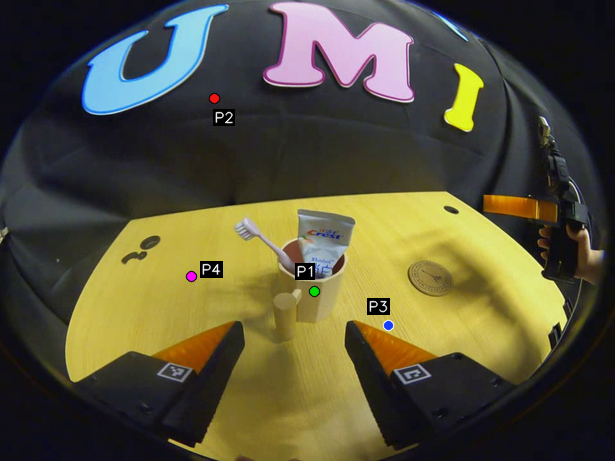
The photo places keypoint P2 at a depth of 0.281 metres.
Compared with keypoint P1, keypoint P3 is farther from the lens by 0.042 metres.
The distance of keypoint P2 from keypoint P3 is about 0.514 metres.
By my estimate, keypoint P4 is 0.295 metres from the camera.
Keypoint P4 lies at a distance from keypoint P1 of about 0.226 metres.
